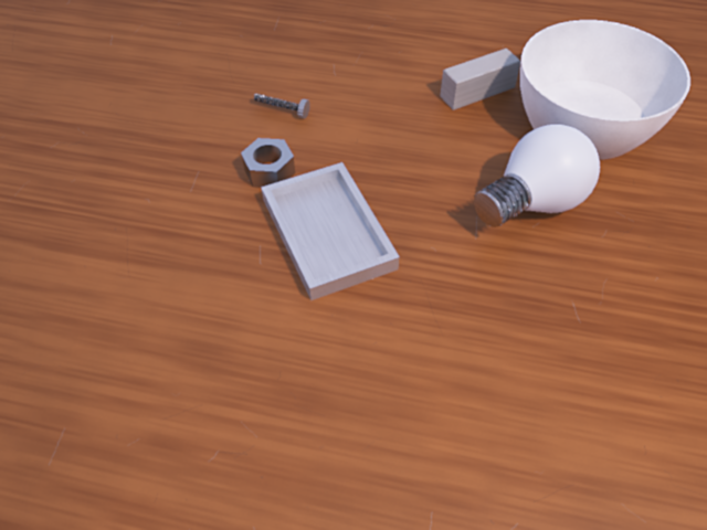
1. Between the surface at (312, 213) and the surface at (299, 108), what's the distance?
101 mm.
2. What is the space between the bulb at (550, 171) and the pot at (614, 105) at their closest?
8 mm.
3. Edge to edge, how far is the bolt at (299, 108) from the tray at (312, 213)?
65 mm.
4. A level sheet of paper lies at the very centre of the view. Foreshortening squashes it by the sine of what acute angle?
53 deg.
